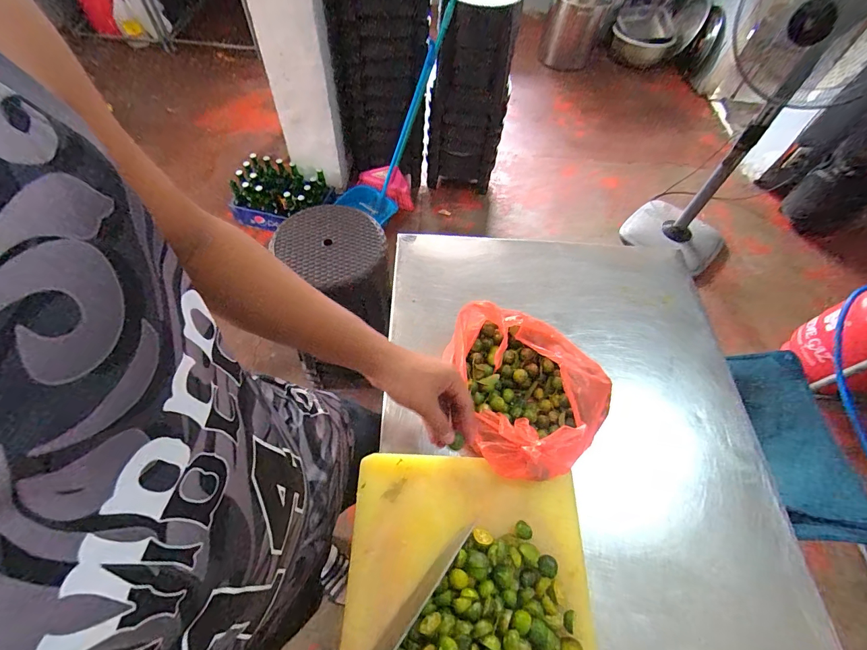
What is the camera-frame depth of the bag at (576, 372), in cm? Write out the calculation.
Edge pixels: (517, 310), (517, 480)
True span across the line of sight ≈ 25.9 cm
Apparent span = 480 − 310 = 170 px
Focal length ≈ 390 px
Distance from the camera = focal length × true span ÷ apparent span = 390 × 25.9 ÷ 170 = 59.4 cm
